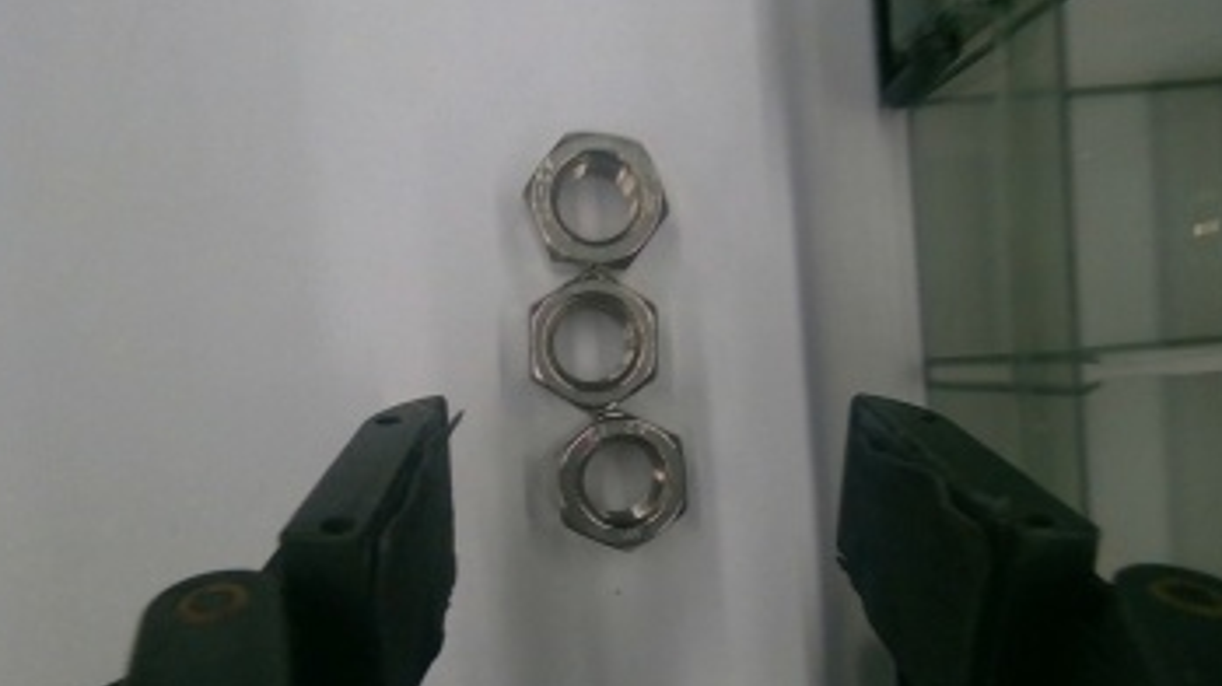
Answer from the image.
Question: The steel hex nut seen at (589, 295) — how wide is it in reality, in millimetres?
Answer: 20 millimetres.

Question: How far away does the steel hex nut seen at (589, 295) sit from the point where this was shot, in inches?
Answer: 4.9 inches.

